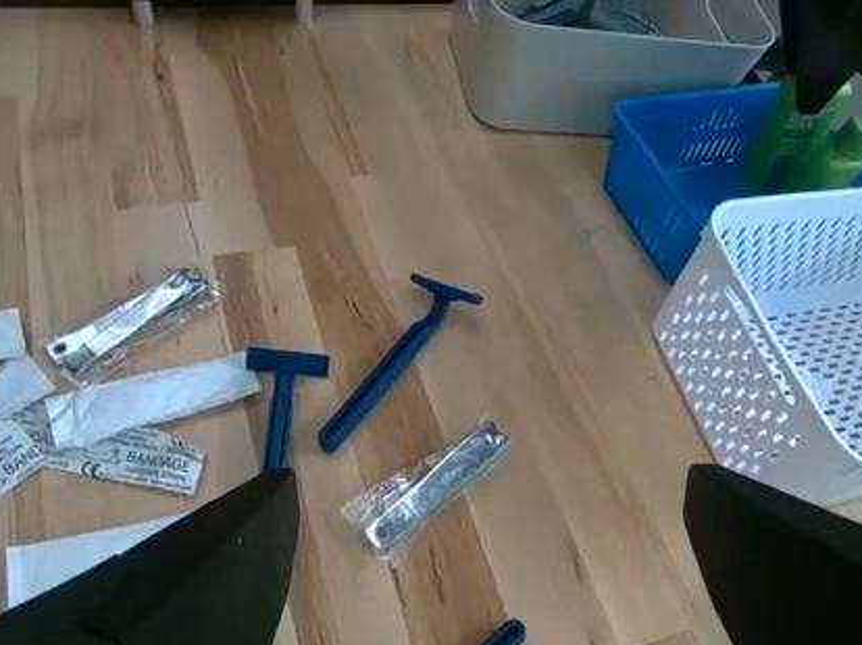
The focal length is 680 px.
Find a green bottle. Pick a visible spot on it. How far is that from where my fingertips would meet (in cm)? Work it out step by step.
Where the fingertips would meet: at (508, 491), depth ≈ 10.9 cm
Green bottle: at (794, 132), depth ≈ 38.4 cm
Forward = object depth - fingertip depth = 38.4 - 10.9 = 27.5 cm
Right of the fingertips ≈ 19.0 cm
Down from the fingertips ≈ -15.8 cm
Distance = √(forward² + right² + down²) = √(27.5² + 19.0² + (-15.8)²) = 37.0 cm
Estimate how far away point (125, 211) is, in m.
0.36
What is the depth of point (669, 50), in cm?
41.2
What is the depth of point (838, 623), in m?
0.07
